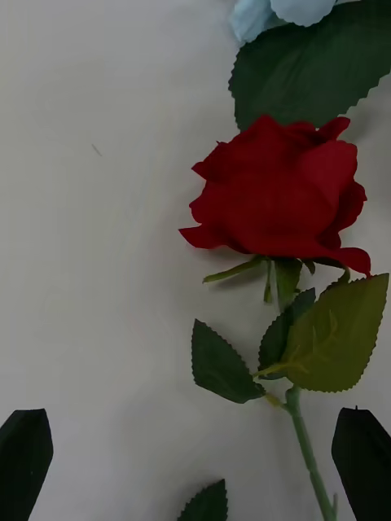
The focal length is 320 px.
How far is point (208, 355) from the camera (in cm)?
15.6
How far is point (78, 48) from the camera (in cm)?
18.2
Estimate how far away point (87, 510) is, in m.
0.158
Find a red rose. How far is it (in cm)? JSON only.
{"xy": [277, 196], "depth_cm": 12.7}
